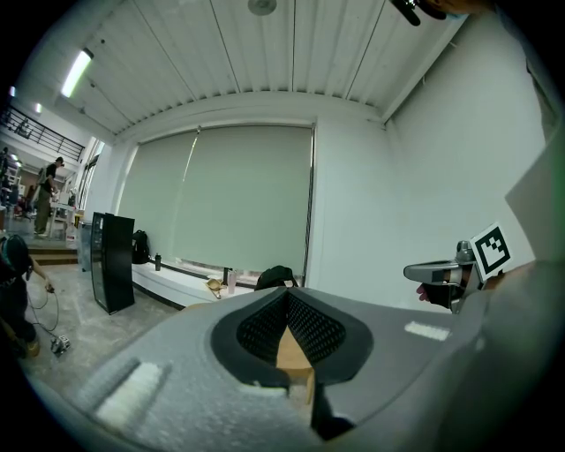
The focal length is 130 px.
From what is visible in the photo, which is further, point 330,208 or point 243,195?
point 243,195

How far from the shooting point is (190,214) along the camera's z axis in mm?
1489

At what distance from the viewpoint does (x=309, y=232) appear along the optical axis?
1440 millimetres

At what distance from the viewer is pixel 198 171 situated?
154.2 centimetres

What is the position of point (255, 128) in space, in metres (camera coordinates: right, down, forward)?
(-0.399, -1.320, 1.587)

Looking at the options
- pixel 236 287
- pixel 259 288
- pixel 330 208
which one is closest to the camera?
pixel 259 288

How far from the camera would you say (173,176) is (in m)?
1.55

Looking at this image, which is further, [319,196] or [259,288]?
[319,196]

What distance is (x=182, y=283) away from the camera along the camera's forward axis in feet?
4.04

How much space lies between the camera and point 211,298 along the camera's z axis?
1.19 metres

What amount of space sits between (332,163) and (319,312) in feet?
4.98

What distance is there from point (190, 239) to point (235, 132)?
1552 millimetres

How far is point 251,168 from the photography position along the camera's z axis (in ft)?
5.02

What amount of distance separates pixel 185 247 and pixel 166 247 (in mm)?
363

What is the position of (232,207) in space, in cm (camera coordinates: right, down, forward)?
(-60.3, -19.0, 148.6)

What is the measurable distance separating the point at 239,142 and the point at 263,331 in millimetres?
1982

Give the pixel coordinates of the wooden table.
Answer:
(291, 355)

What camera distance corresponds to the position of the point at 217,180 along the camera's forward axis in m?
1.52
